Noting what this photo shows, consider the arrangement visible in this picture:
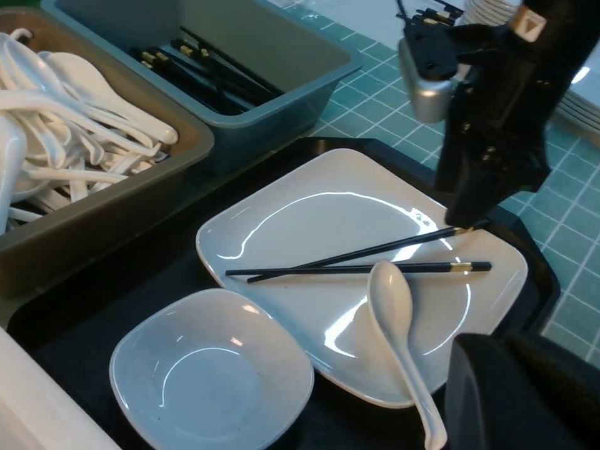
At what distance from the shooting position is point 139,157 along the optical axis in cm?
48.5

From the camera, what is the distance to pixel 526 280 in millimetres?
531

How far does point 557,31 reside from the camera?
35.8 cm

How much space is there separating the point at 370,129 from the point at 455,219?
0.261m

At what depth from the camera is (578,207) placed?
64.1 centimetres

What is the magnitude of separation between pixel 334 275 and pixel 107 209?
0.201m

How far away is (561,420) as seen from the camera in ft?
0.300

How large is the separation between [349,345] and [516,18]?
10.32 inches

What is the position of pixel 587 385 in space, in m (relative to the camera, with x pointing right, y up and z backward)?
(0.047, -0.026, -0.094)

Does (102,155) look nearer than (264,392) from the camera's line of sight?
No

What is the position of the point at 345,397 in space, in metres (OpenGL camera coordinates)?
(0.034, -0.128, -0.420)

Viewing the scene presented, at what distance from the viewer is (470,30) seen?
39.2 cm

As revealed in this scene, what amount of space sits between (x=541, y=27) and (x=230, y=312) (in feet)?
0.938

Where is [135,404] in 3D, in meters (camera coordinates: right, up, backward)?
(-0.107, -0.116, -0.362)

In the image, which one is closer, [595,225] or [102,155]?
[102,155]

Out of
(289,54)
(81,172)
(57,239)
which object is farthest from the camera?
(289,54)

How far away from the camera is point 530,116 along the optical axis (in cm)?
39.4

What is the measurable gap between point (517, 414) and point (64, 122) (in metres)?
0.468

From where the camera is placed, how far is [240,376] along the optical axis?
0.412m

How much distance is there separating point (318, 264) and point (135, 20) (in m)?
0.412

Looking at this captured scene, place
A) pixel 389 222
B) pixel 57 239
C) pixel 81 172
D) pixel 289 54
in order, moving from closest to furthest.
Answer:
pixel 57 239 → pixel 81 172 → pixel 389 222 → pixel 289 54

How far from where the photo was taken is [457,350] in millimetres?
113

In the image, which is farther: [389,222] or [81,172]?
[389,222]
